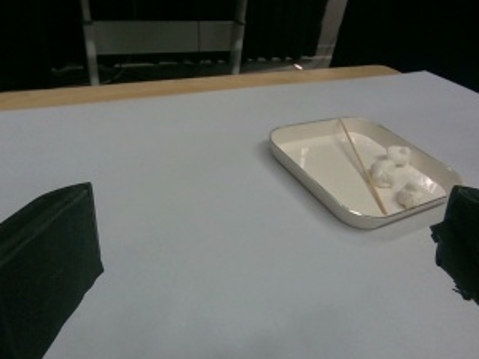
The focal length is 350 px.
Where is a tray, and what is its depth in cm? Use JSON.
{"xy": [360, 220], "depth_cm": 27.0}
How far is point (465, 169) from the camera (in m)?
0.381
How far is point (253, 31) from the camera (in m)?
2.354
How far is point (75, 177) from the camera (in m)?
0.293
